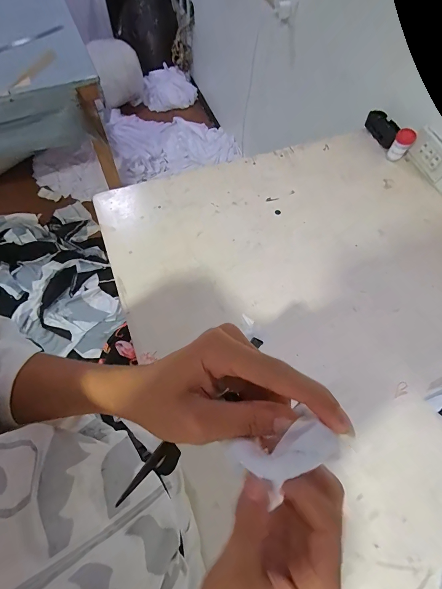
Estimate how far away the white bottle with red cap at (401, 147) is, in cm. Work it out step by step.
Edges: (411, 128), (390, 161)
True size ≈ 10.3 cm
Size in the image = √((411 − 390)² + (161 − 128)²) = 39 px
Focal length ≈ 310 px
Distance = focal length × true size ÷ size in the image = 310 × 10.3 ÷ 39 = 81.9 cm
